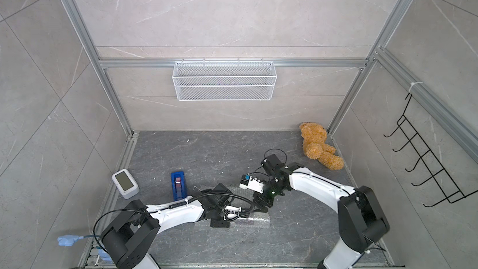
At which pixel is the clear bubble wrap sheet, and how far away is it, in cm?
(259, 219), 84.2 cm
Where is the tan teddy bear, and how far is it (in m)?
(312, 143), 0.969 m
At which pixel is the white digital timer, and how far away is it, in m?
(126, 184), 0.964 m
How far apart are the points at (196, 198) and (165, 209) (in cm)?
11.9
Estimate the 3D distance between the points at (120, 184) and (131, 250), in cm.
59.4
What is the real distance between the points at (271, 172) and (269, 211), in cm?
27.3
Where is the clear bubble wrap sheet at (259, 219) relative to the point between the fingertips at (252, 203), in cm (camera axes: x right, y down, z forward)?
2.3, 5.6, -3.3
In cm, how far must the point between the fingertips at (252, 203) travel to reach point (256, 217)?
5.7
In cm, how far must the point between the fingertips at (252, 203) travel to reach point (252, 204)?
7.8
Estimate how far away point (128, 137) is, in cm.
127.0
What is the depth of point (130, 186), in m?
0.951
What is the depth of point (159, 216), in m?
0.496
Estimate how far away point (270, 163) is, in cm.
75.4
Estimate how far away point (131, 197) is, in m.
0.962
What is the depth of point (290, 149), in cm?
115.6
